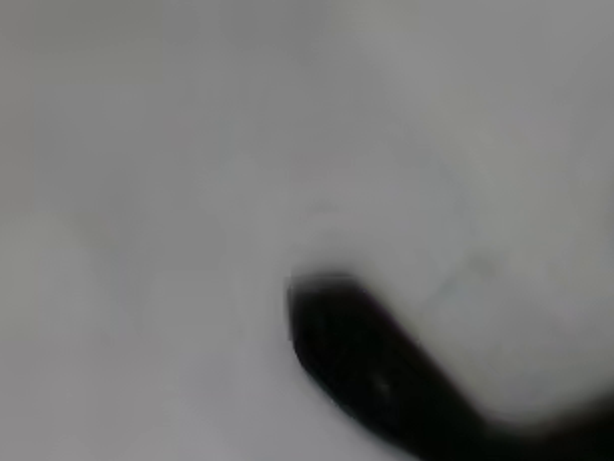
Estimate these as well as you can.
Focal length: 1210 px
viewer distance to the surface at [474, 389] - 23.5 cm
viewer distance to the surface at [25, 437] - 24.8 cm
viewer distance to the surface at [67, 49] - 23.9 cm
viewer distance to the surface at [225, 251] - 23.8 cm
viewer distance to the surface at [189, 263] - 23.9 cm
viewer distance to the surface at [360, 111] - 23.3 cm
